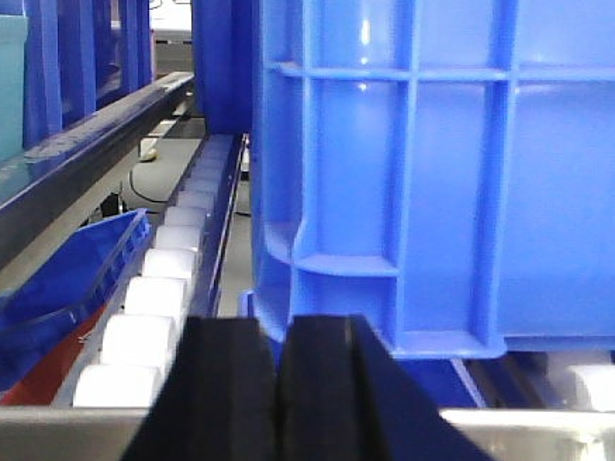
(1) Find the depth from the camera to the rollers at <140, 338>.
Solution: Approximately 27.5 centimeters.
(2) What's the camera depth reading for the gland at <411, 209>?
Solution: Not in the image.
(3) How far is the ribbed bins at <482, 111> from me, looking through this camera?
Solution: Approximately 21.4 centimeters.
